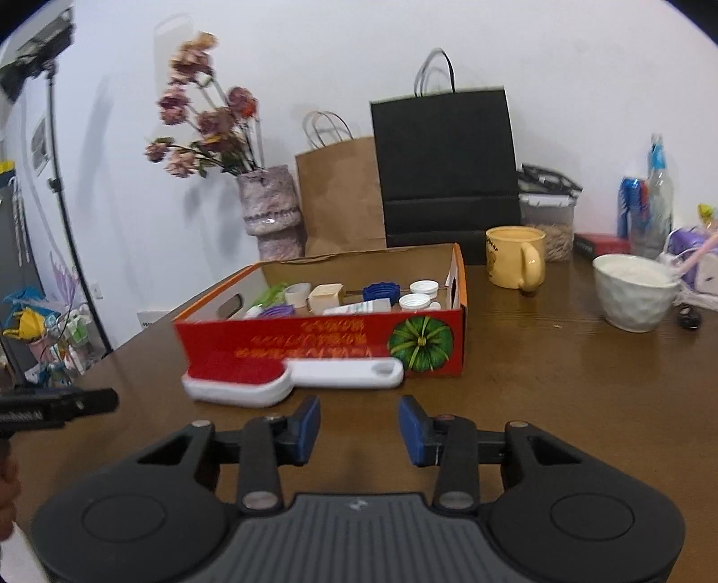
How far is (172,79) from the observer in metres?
0.479

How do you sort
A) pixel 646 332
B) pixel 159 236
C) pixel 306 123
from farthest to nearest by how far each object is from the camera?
pixel 159 236 → pixel 306 123 → pixel 646 332

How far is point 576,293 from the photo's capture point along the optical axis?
41.6 centimetres

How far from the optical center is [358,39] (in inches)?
21.12

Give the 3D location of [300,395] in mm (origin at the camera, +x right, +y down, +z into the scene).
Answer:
(-57, 69, 314)

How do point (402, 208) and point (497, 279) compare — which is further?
point (402, 208)

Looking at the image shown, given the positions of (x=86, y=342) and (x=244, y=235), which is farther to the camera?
(x=86, y=342)

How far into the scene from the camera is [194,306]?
1.312 feet

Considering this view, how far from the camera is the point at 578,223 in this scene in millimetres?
580

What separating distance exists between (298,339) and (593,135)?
688 mm

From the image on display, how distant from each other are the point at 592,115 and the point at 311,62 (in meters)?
0.627

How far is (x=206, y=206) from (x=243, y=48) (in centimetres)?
48.5

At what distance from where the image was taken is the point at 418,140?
53.0cm

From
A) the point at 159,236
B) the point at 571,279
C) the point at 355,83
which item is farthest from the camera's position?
the point at 159,236

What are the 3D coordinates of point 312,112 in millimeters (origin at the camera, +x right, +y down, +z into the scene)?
(-112, -489, 657)

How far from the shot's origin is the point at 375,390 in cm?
30.5

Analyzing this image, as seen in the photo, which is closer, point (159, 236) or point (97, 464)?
point (97, 464)

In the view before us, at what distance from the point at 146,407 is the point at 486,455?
379 millimetres

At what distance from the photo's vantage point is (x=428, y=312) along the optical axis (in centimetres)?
27.6

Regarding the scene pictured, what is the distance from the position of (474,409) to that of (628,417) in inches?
5.51

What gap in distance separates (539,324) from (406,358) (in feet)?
0.601

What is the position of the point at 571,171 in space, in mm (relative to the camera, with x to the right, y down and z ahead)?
(435, -314, 536)

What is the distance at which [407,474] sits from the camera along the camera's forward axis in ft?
0.699
